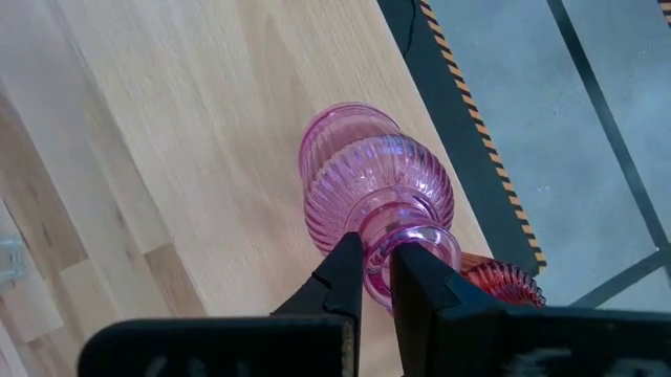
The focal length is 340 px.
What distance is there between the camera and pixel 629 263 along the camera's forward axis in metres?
1.469

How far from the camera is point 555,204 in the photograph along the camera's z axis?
1.415 meters

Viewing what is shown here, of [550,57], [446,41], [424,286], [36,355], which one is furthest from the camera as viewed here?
[550,57]

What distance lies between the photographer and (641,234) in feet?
4.876

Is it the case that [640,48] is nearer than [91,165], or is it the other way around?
[91,165]

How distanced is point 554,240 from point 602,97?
2.241 ft

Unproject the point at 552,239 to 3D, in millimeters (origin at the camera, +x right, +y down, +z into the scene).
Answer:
(876, 211, 1404)

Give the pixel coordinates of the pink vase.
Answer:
(373,194)

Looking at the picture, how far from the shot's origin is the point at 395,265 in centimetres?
8.9

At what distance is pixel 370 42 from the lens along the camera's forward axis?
9.61 inches

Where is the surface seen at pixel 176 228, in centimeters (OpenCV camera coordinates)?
(-10.5, 2.5, 21.3)

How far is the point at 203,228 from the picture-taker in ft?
0.709

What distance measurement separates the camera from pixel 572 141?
1.448m

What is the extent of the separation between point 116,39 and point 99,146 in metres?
0.171

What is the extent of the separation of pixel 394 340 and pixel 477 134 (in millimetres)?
1264

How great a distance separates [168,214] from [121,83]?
8.8 centimetres

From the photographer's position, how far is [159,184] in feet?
0.697

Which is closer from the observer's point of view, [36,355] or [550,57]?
[36,355]
